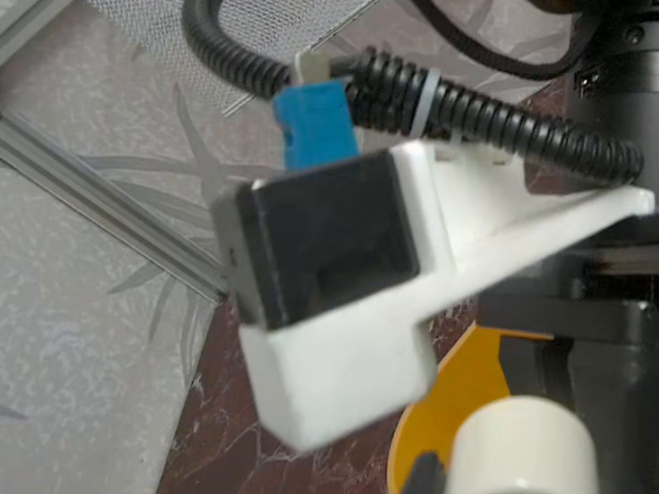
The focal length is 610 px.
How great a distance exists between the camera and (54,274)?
0.832 metres

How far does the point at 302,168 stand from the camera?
12.0 centimetres

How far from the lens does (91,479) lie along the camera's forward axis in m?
0.760

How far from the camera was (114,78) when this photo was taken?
79.4 centimetres

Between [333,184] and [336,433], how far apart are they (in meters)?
0.041

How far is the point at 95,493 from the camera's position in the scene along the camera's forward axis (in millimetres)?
755

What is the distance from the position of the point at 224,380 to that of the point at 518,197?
66.7cm

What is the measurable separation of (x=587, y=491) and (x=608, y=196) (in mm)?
72

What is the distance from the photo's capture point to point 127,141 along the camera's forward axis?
0.846 meters

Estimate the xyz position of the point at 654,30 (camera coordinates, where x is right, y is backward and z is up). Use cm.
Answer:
(8.7, -14.5, 5.5)

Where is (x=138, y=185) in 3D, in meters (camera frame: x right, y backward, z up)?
(-0.224, -0.886, 0.081)

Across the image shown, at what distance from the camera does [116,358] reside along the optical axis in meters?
0.837

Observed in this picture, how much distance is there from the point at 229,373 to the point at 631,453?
0.675 m

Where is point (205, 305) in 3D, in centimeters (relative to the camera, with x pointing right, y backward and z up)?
(-15.0, -95.1, -6.6)

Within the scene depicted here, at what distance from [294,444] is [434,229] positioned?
0.043 meters

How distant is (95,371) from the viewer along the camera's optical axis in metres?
0.811

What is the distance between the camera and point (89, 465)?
764mm

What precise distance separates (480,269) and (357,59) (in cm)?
5.1
